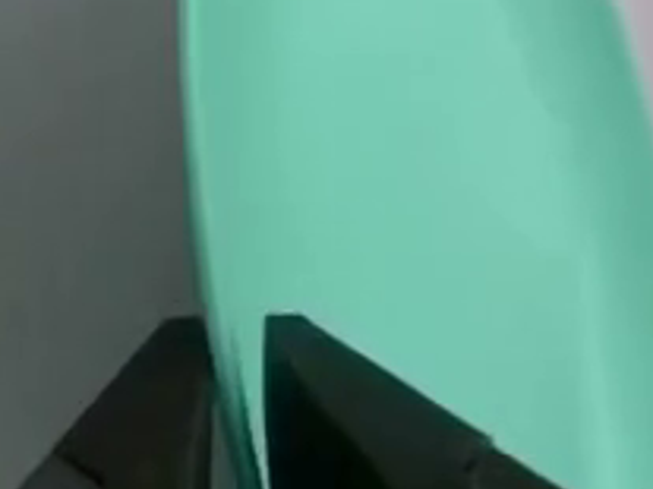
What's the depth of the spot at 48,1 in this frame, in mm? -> Somewhere near 175 mm.
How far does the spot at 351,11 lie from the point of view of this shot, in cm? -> Somewhere near 17.5 cm.
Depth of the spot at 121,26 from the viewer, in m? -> That's 0.187 m.
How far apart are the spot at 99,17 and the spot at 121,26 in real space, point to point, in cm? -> Approximately 0.5 cm.
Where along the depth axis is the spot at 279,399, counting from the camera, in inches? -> 3.9 in from the camera.
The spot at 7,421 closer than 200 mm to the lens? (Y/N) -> Y
